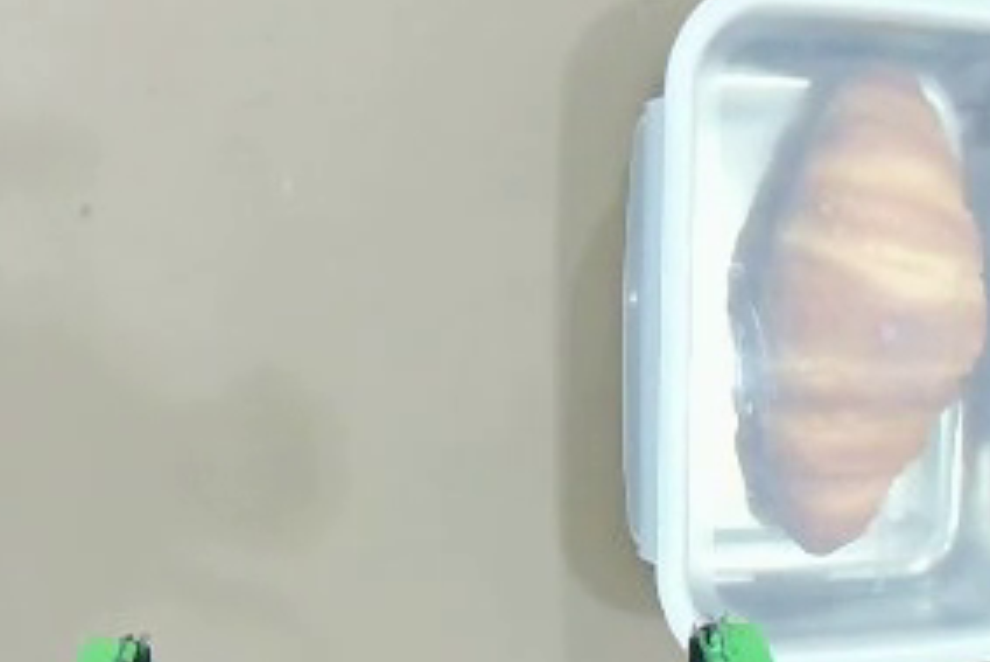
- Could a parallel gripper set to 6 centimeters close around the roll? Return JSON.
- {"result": false}
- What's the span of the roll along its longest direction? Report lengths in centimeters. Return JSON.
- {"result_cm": 13.6}
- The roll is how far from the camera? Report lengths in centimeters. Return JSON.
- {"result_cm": 38.3}
